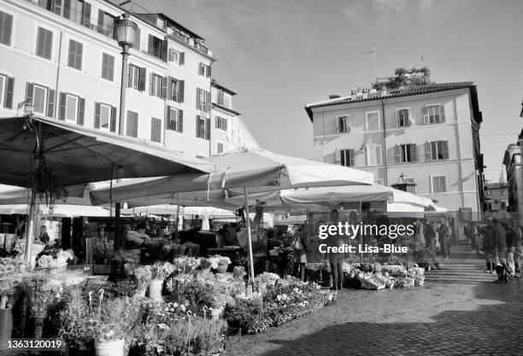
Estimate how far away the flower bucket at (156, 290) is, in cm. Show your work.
Edge pixels: (156, 278), (156, 300)
True size ≈ 29.8 cm
Size in the image = 300 - 278 = 22 px
Focal length ≈ 420 px
Distance from the camera = focal length · true size / size in the image = 420 · 29.8 / 22 = 568.9 cm
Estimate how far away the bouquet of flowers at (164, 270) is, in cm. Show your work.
Edge pixels: (150, 269), (174, 269)
True size ≈ 35.5 cm
Size in the image = 174 - 150 = 24 px
Distance from the camera = focal length · true size / size in the image = 420 · 35.5 / 24 = 621.2 cm
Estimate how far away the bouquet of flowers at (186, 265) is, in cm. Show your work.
Edge pixels: (173, 263), (200, 263)
True size ≈ 40.6 cm
Size in the image = 200 - 173 = 27 px
Distance from the camera = focal length · true size / size in the image = 420 · 40.6 / 27 = 631.6 cm
